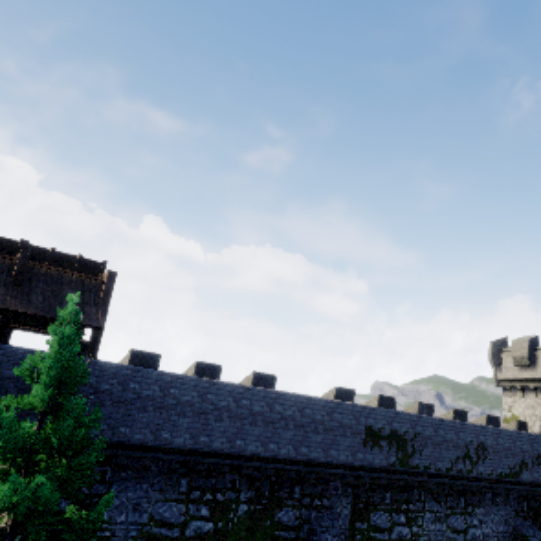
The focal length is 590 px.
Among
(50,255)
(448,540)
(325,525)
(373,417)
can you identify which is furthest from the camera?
(448,540)

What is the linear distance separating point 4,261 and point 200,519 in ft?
38.5

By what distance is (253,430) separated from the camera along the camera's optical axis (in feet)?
77.6

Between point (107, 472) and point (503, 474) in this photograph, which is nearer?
point (107, 472)

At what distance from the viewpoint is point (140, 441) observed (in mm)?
21418

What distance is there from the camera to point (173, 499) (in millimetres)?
22206

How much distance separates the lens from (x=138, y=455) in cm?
2138

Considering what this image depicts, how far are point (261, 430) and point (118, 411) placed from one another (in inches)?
225

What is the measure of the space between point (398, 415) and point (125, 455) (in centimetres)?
1264

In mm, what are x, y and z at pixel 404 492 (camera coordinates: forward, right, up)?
(27573, 6406, -10283)

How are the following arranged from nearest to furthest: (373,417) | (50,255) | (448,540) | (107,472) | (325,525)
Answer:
(107,472)
(50,255)
(325,525)
(373,417)
(448,540)

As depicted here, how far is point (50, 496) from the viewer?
40.2ft

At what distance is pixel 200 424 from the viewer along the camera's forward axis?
2259 centimetres

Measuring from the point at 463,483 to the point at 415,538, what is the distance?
3675mm

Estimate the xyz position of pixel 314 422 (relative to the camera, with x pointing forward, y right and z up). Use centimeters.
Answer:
(2508, 201, -635)

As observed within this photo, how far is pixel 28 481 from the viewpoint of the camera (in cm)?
1258

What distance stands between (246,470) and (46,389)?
12101 mm

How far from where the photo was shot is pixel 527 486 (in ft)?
103

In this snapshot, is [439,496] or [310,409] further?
[439,496]

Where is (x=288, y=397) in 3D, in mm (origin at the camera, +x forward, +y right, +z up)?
(24644, 917, -5165)

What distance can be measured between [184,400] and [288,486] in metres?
5.95

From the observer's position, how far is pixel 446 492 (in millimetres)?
28893
